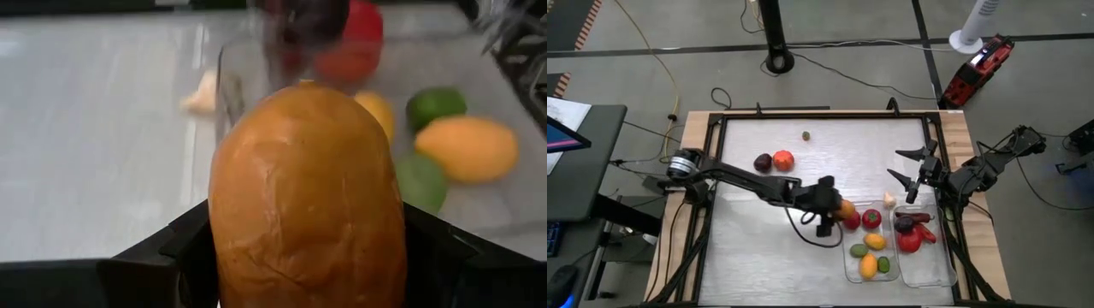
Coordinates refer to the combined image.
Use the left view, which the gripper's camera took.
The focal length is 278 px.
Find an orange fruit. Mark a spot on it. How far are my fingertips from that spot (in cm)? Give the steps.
Where the fingertips would meet: pixel (301, 205), depth ≈ 11.0 cm
Orange fruit: pixel (309, 196), depth ≈ 6.3 cm
Forward = object depth - fingertip depth = 6.3 - 11.0 = -4.7 cm
Right of the fingertips ≈ -0.3 cm
Down from the fingertips ≈ -1.0 cm
Total distance = √(forward² + right² + down²) = √((-4.7)² + (-0.3)² + (-1.0)²) = 4.8 cm
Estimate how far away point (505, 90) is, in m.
0.33
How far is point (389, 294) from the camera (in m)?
0.07
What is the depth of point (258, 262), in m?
0.06
